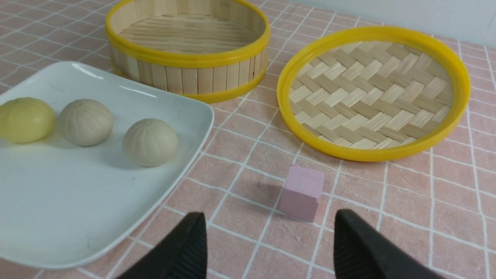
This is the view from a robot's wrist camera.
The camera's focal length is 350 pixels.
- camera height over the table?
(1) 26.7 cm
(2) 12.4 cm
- 1
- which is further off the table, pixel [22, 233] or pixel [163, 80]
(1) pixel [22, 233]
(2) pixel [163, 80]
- 2
